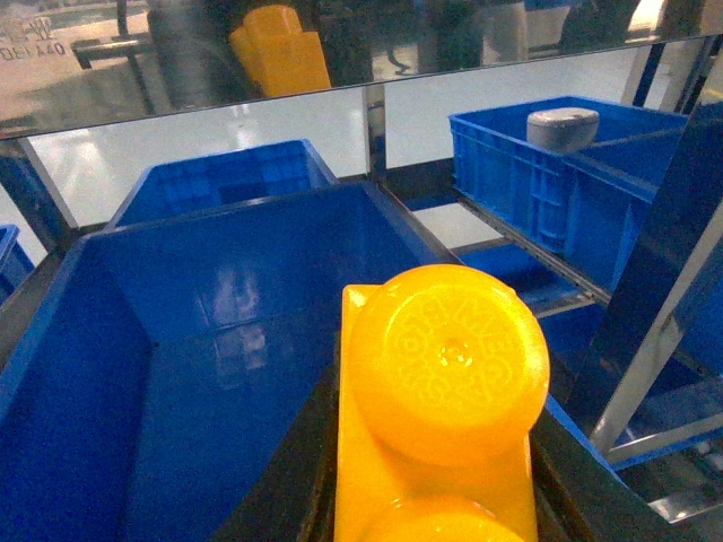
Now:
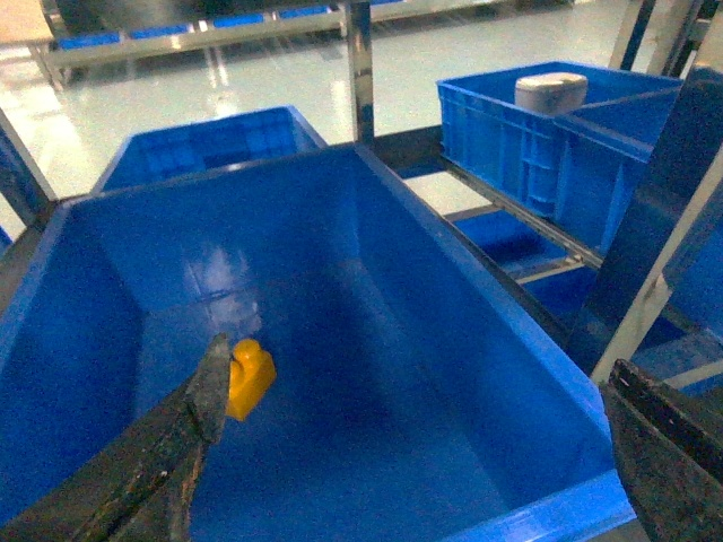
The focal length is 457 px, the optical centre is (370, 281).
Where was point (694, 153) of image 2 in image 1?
[692, 209]
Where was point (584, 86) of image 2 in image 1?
[595, 122]
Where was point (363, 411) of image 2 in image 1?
hidden
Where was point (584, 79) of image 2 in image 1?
[596, 115]
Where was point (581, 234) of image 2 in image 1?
[591, 270]
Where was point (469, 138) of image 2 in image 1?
[480, 171]
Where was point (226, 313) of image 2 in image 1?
[233, 346]
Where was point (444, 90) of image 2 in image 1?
[456, 125]
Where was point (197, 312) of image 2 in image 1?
[204, 344]
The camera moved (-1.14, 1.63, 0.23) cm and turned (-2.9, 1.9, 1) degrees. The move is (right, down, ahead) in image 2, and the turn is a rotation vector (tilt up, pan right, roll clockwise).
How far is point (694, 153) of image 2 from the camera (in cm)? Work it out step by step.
Match in image 1: (692, 209)
Lens distortion: small
With the camera's turn undone = (692, 209) rotated by (2.9, -1.9, -1) degrees = (671, 182)
Disparity in y = 182 − 153 = 29 px
Pixels from centre = 182 − 281 = -99 px
Depth = (focal length × move down − pixels from centre × move ahead) ÷ disparity = (457 × 1.63 − (-99) × 0.23) ÷ 29 = (744.91 − (-22.77)) ÷ 29 = 767.68 ÷ 29 = 26.5 cm
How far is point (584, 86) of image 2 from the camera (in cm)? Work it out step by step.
Match in image 1: (595, 122)
Lens distortion: small
With the camera's turn undone = (595, 122) rotated by (2.9, -1.9, -1) degrees = (578, 94)
Disparity in y = 94 − 86 = 8 px, too small to triangulate
Depth by eye ≈ 93.7 cm
